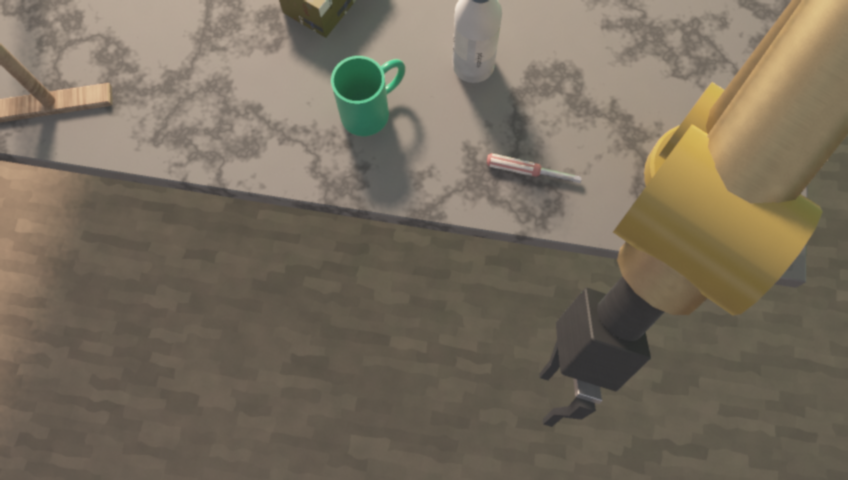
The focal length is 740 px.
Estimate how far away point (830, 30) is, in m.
0.473
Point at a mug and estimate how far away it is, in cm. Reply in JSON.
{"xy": [361, 86], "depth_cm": 97.3}
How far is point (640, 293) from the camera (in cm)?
58.0
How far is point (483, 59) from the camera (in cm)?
94.4
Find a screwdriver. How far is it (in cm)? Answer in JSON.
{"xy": [527, 168], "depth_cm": 94.0}
